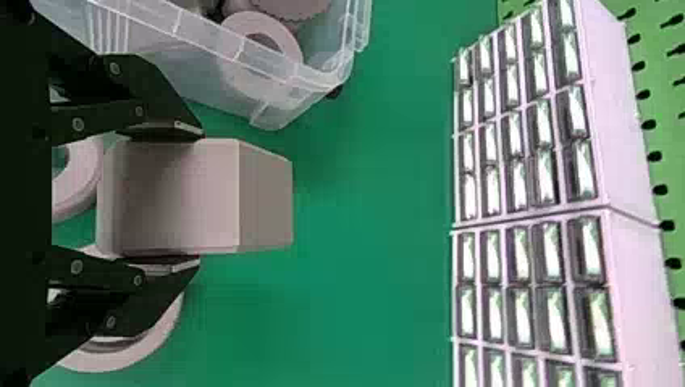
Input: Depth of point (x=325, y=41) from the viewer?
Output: 37.5 cm
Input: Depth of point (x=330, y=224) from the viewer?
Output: 45.1 cm
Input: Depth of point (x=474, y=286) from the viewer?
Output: 50.6 cm
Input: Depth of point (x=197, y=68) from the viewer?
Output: 31.8 cm
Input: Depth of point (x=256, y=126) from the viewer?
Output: 41.8 cm
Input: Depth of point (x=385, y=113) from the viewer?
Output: 54.2 cm
